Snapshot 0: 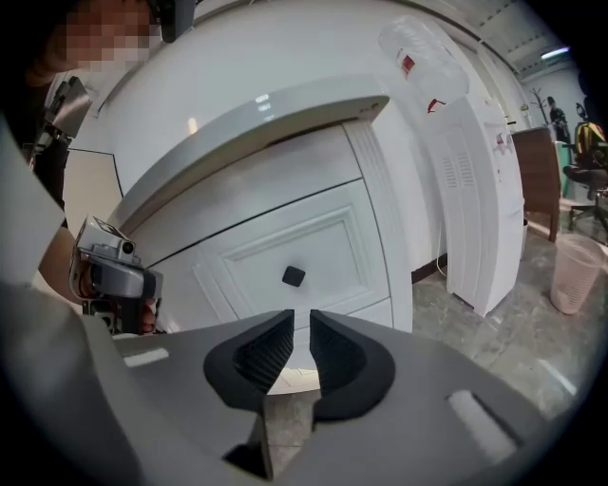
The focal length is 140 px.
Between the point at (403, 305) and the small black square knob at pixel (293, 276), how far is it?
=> 24.2 cm
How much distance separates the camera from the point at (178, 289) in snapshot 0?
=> 24.1 cm
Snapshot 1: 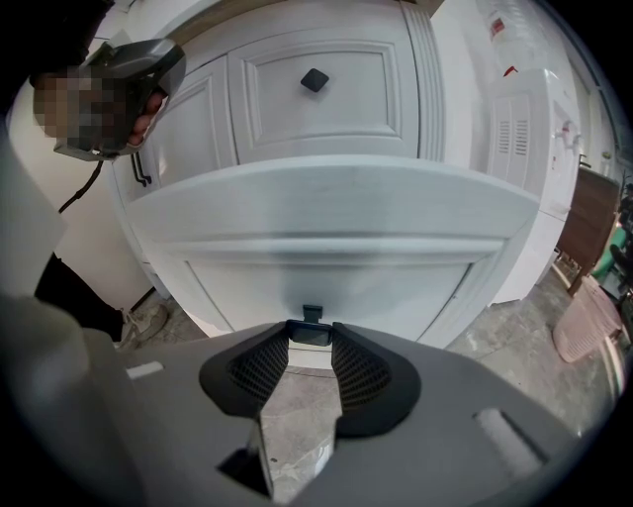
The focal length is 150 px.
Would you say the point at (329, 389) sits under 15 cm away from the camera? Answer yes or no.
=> no
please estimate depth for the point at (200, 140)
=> 20.0 cm
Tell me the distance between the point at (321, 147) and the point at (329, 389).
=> 53.0 cm
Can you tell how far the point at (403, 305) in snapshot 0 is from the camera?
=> 24.7 cm
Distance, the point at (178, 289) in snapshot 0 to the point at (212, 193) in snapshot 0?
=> 21.6 cm
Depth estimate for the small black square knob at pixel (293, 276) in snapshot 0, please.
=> 22.1 cm
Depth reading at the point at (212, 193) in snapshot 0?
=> 20.7 cm
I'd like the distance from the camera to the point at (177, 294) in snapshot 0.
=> 24.5 cm
